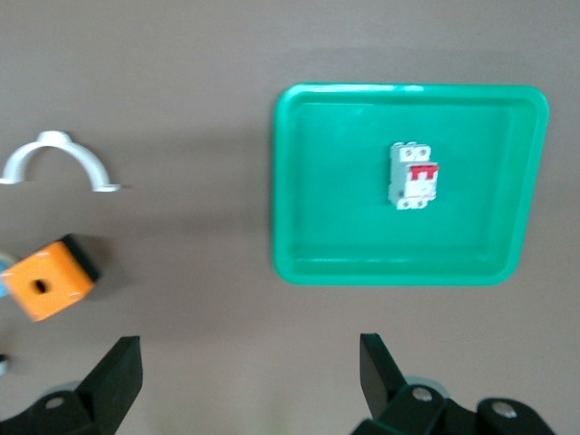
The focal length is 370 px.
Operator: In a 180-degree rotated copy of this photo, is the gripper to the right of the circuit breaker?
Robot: yes
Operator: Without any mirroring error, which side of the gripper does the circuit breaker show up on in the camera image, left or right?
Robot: right
